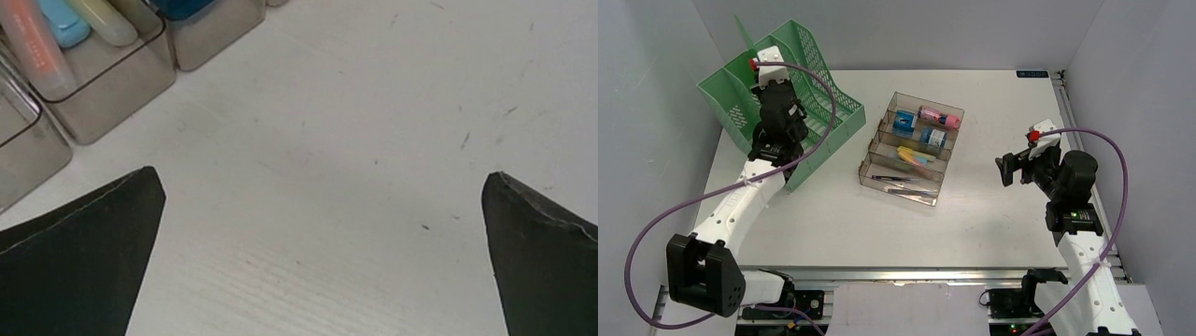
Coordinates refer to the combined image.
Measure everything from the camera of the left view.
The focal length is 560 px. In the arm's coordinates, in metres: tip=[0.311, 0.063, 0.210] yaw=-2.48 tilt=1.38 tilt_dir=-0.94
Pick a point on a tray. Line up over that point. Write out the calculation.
Tray: at (102, 101)
Spot straight below the gripper: (280, 311)
Error right in the image ≈ -0.109 m
Error up in the image ≈ 0.105 m
Image right, in the arm's axes = (cos(yaw), sin(yaw)) = (cos(-2.48), sin(-2.48)) = (-0.789, -0.614)
Image up, in the arm's axes = (-sin(yaw), cos(yaw)) = (0.614, -0.789)
Move = error right × image right + error up × image up = -0.109 × (-0.789, -0.614) + 0.105 × (0.614, -0.789) = (0.150, -0.016) m
Goal = tip + move = (0.311, 0.063) + (0.150, -0.016) = (0.461, 0.047) m
Distance to move = √(0.150² + (-0.016)²) = 0.151 m
Lined up before the move (within 0.02 m)? 0.151 ≥ 0.02, so no
